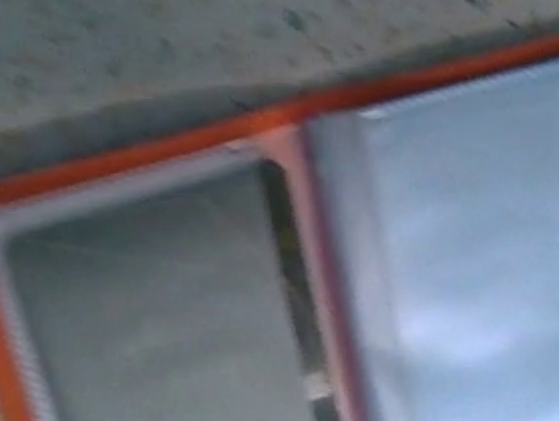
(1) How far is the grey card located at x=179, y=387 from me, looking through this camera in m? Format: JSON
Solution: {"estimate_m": 0.155}
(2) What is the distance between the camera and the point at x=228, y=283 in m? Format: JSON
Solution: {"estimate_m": 0.153}
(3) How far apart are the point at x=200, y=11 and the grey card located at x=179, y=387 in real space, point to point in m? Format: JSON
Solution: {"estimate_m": 0.074}
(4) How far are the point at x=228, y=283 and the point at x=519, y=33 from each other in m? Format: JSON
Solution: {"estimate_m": 0.083}
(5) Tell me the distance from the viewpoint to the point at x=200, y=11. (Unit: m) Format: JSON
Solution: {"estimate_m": 0.153}
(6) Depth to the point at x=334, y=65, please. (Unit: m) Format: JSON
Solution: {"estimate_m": 0.161}
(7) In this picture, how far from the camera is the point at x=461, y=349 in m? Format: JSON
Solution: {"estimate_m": 0.170}
